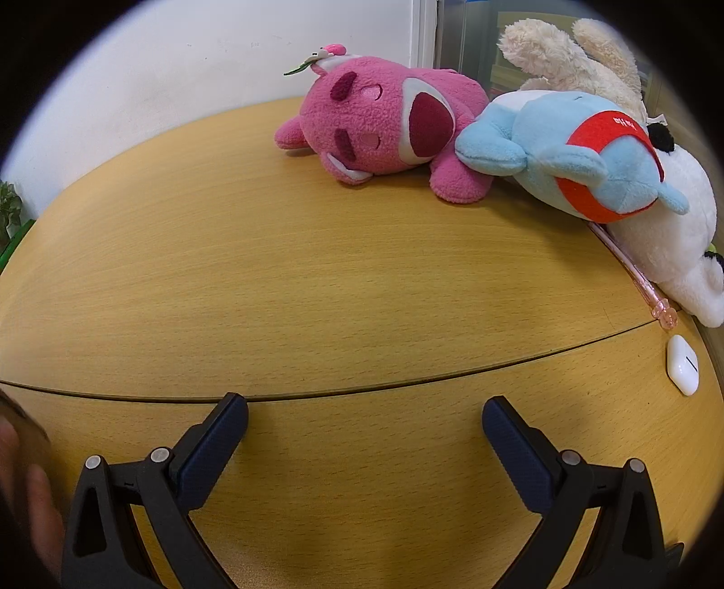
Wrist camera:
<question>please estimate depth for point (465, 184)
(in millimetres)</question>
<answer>Approximately 196 millimetres</answer>
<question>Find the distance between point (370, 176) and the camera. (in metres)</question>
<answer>Approximately 0.226 metres</answer>
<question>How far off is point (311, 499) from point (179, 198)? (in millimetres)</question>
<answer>Approximately 299 millimetres</answer>
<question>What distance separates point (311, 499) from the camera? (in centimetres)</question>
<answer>Approximately 9.1 centimetres</answer>
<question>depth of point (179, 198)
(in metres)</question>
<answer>Approximately 0.234 metres</answer>
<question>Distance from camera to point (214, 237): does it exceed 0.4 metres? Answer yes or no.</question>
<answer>No</answer>
